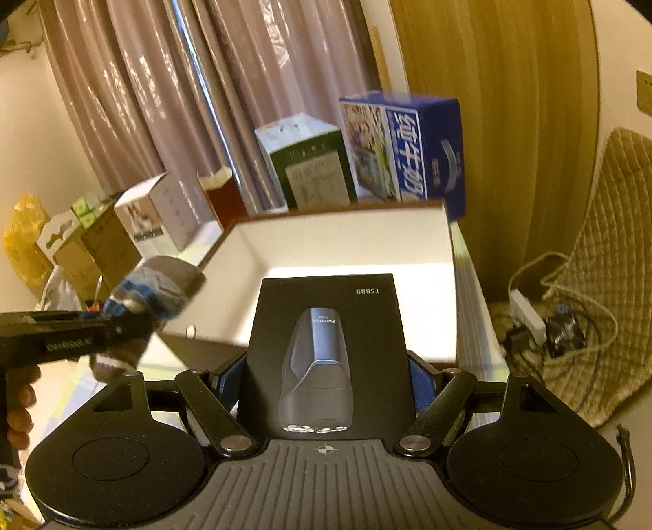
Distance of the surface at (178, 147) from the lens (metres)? 1.4
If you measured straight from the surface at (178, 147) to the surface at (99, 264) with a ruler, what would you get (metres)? 0.8
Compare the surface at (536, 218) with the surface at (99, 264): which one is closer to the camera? surface at (536, 218)
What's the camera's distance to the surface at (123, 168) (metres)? 1.5
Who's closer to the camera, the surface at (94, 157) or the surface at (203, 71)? surface at (203, 71)
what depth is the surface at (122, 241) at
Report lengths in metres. 1.2
